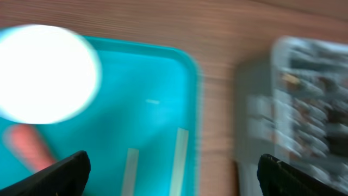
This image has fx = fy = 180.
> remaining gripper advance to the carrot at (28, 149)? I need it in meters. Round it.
Roughly 0.09 meters.
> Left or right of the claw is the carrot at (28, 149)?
Left.
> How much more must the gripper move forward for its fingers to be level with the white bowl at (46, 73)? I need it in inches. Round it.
5 inches forward.
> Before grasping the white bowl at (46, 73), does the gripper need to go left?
yes
